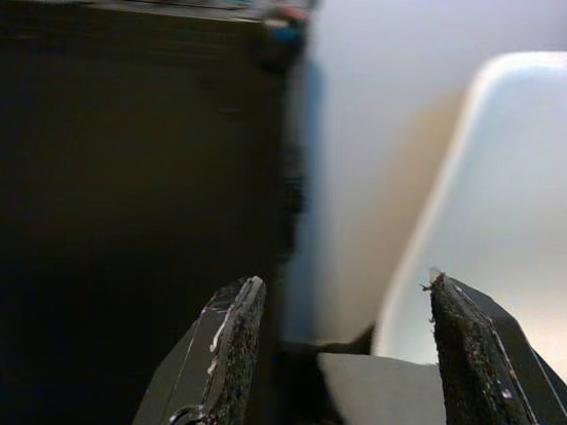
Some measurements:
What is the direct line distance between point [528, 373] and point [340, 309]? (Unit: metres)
0.839
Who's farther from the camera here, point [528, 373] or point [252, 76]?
point [252, 76]
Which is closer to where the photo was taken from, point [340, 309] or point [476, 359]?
point [476, 359]
